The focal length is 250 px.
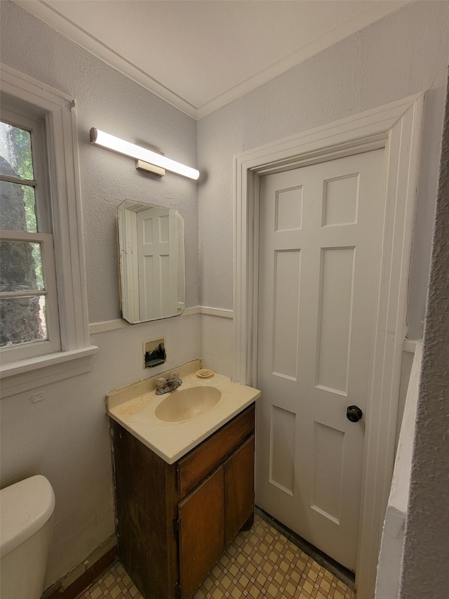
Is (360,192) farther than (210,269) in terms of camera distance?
No

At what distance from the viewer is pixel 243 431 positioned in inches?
51.4

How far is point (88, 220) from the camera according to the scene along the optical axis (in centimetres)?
110

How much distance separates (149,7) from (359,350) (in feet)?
5.06

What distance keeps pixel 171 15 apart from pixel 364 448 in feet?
6.11

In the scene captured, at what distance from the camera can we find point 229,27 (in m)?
0.97

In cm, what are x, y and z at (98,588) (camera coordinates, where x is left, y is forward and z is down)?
(57, 115, 131)

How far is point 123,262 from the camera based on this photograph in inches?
48.2

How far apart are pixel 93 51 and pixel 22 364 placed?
128cm

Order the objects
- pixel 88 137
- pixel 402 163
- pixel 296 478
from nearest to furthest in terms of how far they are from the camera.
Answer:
pixel 402 163, pixel 88 137, pixel 296 478

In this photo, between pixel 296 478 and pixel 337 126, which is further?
pixel 296 478

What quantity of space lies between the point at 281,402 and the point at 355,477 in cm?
45

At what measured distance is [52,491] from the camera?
0.92 metres

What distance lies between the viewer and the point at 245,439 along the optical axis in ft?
4.39

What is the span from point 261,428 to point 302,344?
600 mm

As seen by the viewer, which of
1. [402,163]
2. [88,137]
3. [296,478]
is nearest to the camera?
[402,163]

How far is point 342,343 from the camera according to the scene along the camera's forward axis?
1.18 m

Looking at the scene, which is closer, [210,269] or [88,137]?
[88,137]

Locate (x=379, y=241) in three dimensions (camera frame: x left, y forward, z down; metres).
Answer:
(-0.61, 1.00, -0.23)

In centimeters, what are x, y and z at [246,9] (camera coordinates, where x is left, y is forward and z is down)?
(-8, 91, -103)

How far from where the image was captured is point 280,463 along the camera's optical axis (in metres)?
1.44

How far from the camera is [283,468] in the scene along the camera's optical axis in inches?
56.2

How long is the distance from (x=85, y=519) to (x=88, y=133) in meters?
1.71
